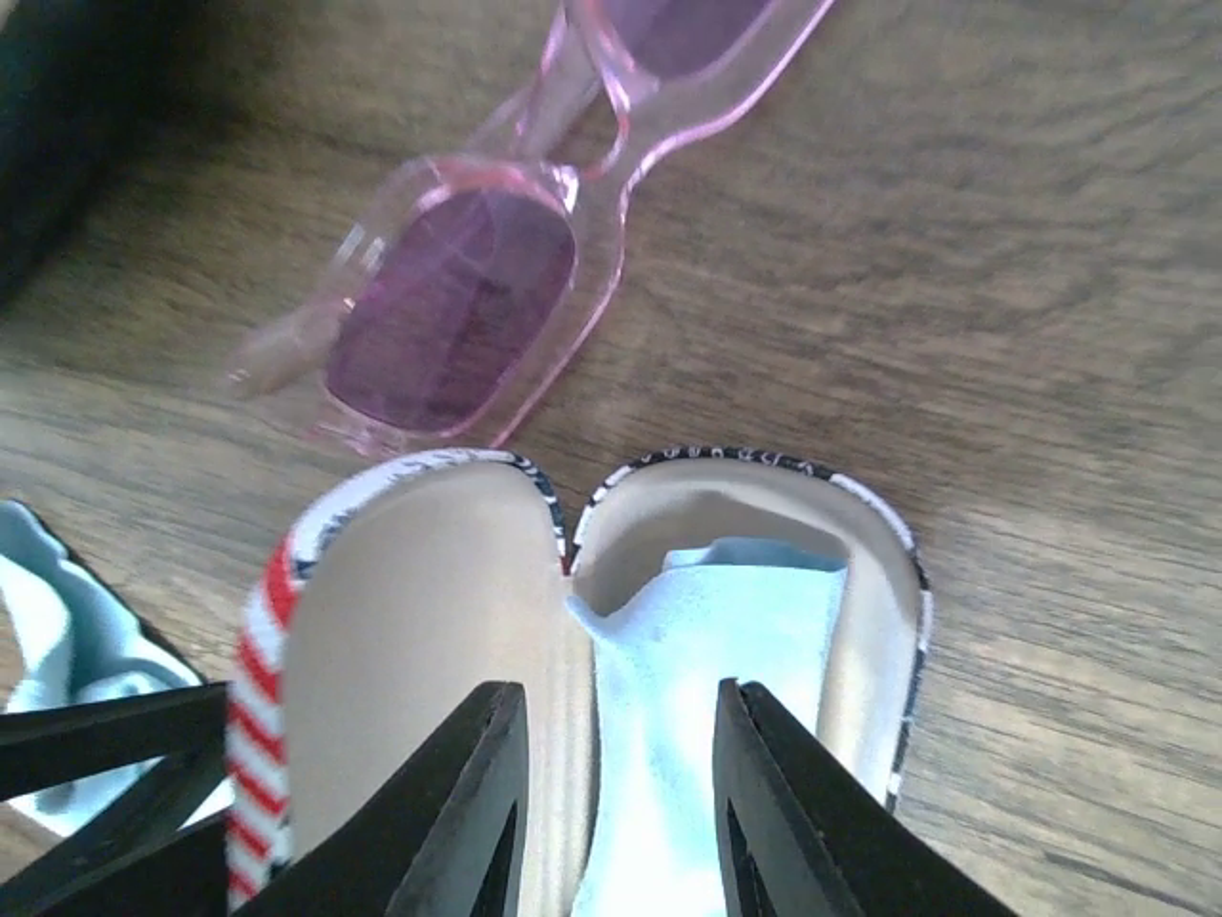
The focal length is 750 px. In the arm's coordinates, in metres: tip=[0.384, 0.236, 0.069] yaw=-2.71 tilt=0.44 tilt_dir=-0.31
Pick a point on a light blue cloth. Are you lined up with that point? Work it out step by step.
Light blue cloth: pixel (745, 610)
Where the gripper would land: (677, 645)
Error right in the picture ~ 0.011 m
Error up in the picture ~ 0.008 m
Picture right, in the arm's axes = (cos(yaw), sin(yaw)) = (cos(-2.71), sin(-2.71)) = (-0.908, -0.418)
Picture up, in the arm's axes = (-sin(yaw), cos(yaw)) = (0.418, -0.908)
Move = error right * picture right + error up * picture up = 0.011 * (-0.908, -0.418) + 0.008 * (0.418, -0.908) = (-0.007, -0.012) m
New position = tip + move = (0.384, 0.236) + (-0.007, -0.012) = (0.377, 0.224) m
Length of the move = sqrt((-0.007)**2 + (-0.012)**2) = 0.014 m
Lined up (within 0.02 m)? 0.014 < 0.02, so yes
